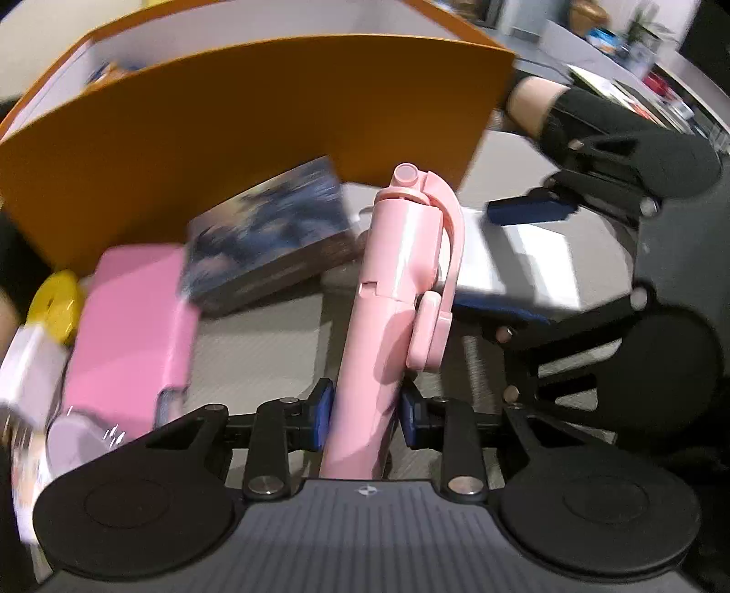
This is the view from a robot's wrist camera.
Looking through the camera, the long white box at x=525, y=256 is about 0.188 meters away.
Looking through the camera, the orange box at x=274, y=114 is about 0.142 meters away.
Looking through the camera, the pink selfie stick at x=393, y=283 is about 0.134 meters away.
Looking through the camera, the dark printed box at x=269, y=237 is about 0.158 meters away.
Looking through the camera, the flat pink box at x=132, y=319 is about 0.151 meters away.
